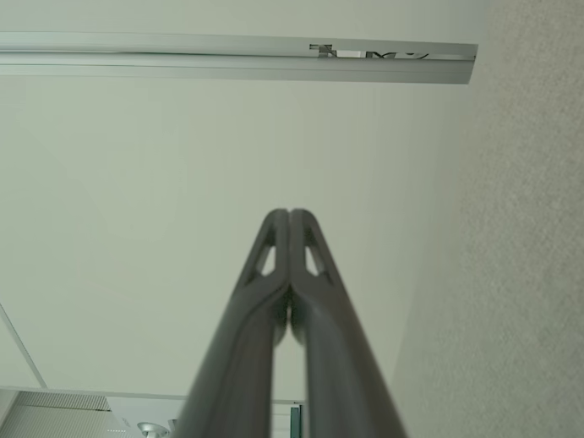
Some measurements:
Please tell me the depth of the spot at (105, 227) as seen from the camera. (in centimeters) Looks like 89.9 cm.
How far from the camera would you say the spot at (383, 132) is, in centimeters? Roughly 73.8 cm.
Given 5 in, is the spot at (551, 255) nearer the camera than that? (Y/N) N.
